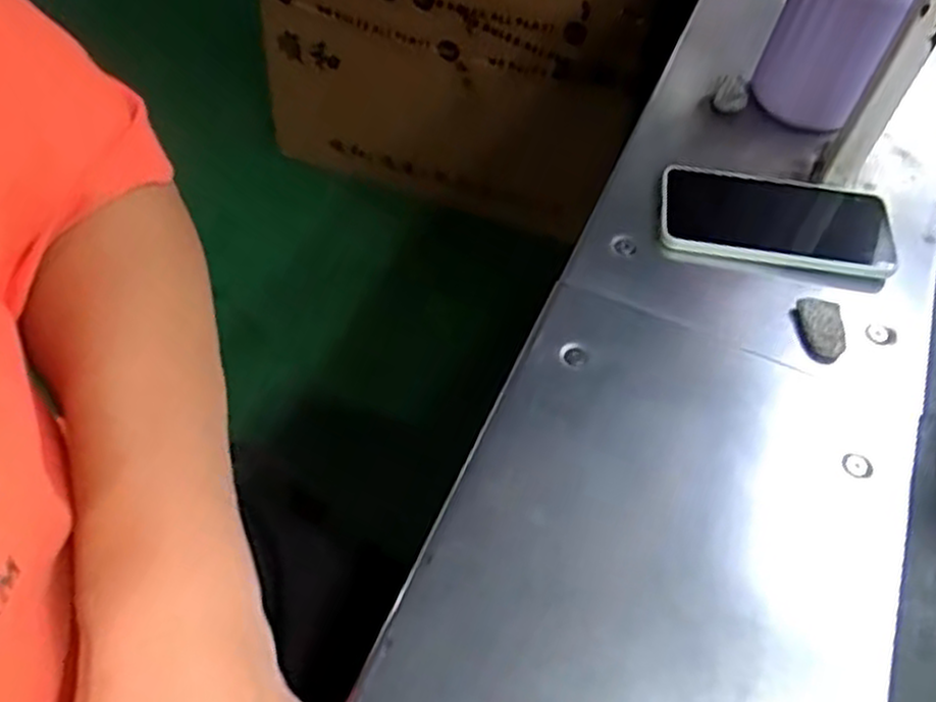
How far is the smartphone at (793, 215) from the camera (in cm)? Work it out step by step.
Opposite edges: (661, 206), (893, 239)
Real size across the line of sight ≈ 16.5 cm
Size in pixels = √((893 - 661)² + (239 - 206)²) = 234 px
Focal length ≈ 810 px
Distance = focal length · real size / size in pixels = 810 · 16.5 / 234 = 57.1 cm
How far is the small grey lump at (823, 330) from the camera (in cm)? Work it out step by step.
Opposite edges: (814, 298), (828, 363)
Real size across the line of sight ≈ 4.3 cm
Size in pixels = √((828 - 814)² + (363 - 298)²) = 66 px
Distance = focal length · real size / size in pixels = 810 · 4.3 / 66 = 52.8 cm
